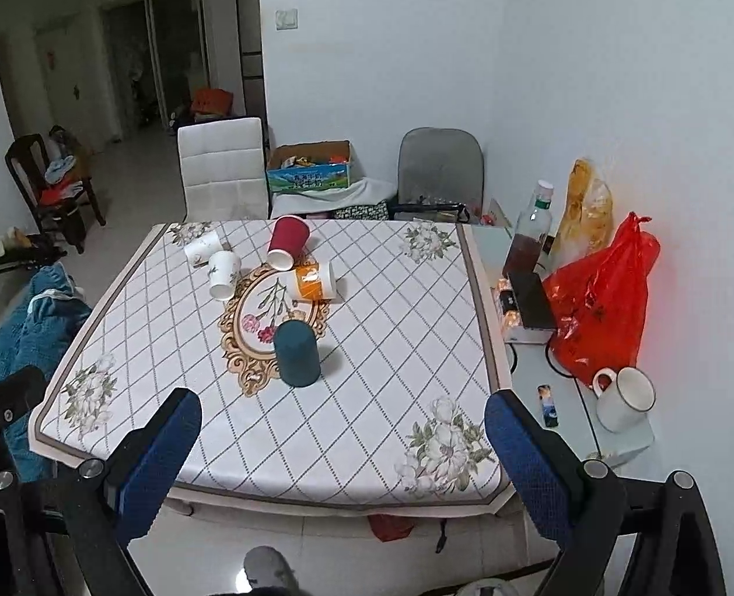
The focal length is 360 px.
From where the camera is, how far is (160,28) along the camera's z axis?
9.357 feet

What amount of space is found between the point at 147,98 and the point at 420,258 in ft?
16.598

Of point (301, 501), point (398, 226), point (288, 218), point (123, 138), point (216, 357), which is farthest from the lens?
point (123, 138)

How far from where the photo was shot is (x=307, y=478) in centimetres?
51.9

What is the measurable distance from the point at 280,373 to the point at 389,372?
0.207 meters

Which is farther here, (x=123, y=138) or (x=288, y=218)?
(x=123, y=138)

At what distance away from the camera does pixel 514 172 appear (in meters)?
1.385

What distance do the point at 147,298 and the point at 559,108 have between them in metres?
1.363

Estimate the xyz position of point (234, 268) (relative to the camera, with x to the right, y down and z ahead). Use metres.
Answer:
(-0.302, -0.067, 0.784)

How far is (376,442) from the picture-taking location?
1.892 feet

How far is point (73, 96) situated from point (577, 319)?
516.5 cm

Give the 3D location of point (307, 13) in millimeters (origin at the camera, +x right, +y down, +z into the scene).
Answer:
(-197, -1045, 1000)

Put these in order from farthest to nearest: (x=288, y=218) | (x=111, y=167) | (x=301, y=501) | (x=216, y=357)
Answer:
1. (x=111, y=167)
2. (x=288, y=218)
3. (x=216, y=357)
4. (x=301, y=501)

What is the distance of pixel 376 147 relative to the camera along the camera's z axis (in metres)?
1.402

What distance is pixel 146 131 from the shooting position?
151.41 inches

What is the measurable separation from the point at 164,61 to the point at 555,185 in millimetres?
4521

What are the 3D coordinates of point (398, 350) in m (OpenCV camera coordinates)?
(0.064, 0.107, 0.721)

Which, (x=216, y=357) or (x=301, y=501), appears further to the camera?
(x=216, y=357)

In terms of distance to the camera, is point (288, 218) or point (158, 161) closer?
point (288, 218)

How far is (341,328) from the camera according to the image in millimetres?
752

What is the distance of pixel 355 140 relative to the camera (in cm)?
138.3

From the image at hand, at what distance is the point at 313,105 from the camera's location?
1.275 meters

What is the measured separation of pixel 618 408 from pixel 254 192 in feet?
4.644
